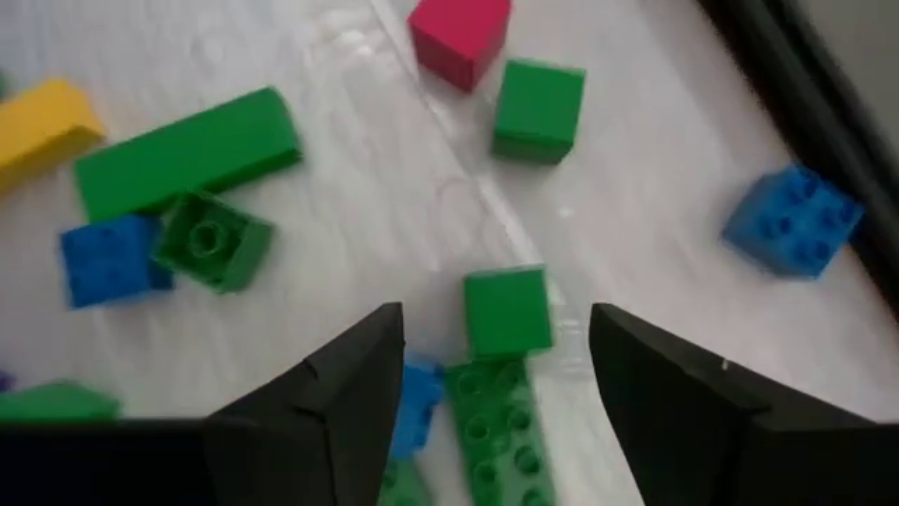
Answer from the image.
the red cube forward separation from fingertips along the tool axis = 94 mm
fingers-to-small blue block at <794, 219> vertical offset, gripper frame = 8 mm up
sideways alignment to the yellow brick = 179 mm left
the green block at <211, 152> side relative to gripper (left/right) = left
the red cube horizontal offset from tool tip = 8 mm left
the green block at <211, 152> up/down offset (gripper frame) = 30 mm up
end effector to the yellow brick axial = 101 mm
